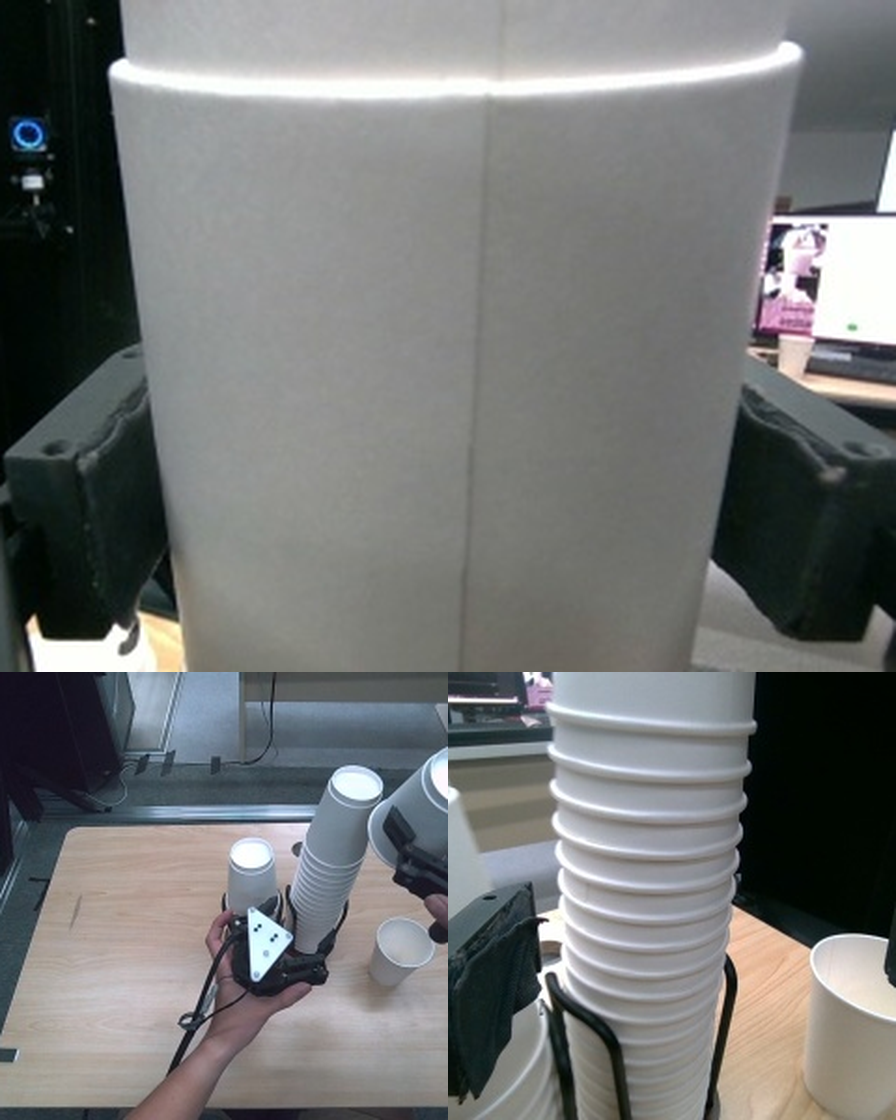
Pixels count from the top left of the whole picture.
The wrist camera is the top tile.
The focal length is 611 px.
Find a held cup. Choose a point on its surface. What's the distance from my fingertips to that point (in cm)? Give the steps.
Where the fingertips would meet: at (421, 371), depth ~ 11.2 cm
Held cup: at (455, 365), depth ~ 4.8 cm
Ahead = object depth - fingertip depth = 4.8 - 11.2 = -6.4 cm
Right of the fingertips ~ -0.2 cm
Down from the fingertips ~ -0.4 cm
Total distance = sqrt(ahead**2 + right**2 + down**2) = sqrt((-6.4)**2 + (-0.2)**2 + (-0.4)**2) = 6.4 cm
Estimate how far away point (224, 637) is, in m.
0.066
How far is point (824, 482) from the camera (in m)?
0.064
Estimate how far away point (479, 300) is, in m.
0.046
